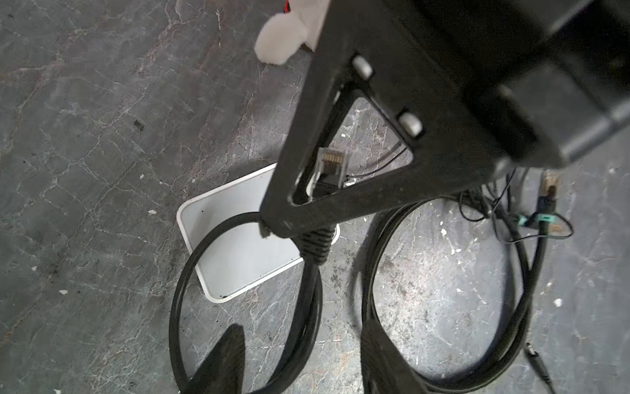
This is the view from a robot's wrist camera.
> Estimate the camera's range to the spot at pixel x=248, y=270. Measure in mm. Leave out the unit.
184
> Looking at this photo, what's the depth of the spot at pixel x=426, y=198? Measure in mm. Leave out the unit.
79
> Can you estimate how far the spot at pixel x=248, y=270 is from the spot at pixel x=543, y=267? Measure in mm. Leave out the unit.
278
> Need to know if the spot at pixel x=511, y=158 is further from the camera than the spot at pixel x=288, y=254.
no
